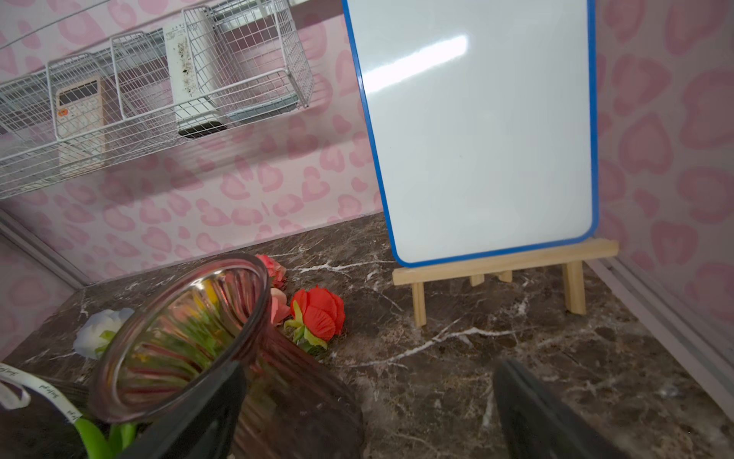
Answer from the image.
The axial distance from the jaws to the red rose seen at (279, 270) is 320 mm.
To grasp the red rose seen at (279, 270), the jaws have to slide left.
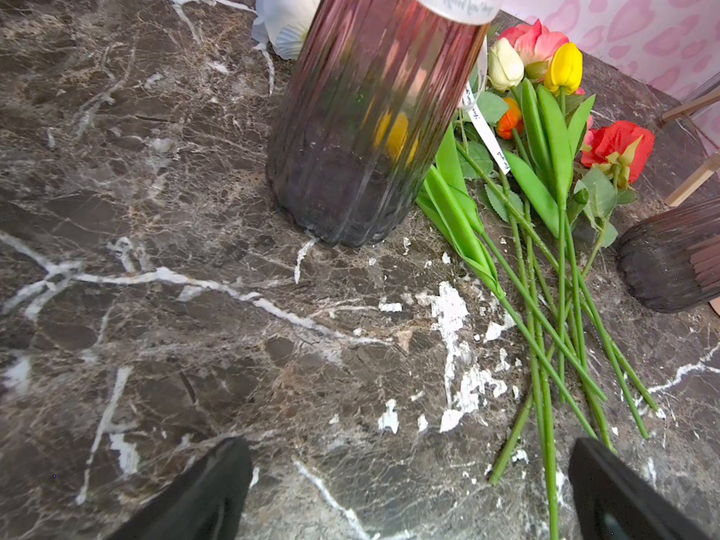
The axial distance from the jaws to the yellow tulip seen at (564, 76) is 319 mm.
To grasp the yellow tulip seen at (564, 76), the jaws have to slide right.
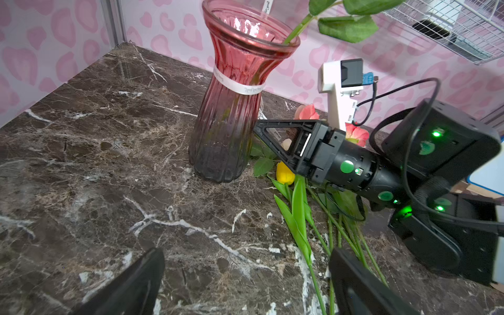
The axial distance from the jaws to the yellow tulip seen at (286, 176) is 208 mm.
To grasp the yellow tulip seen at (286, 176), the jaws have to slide right.
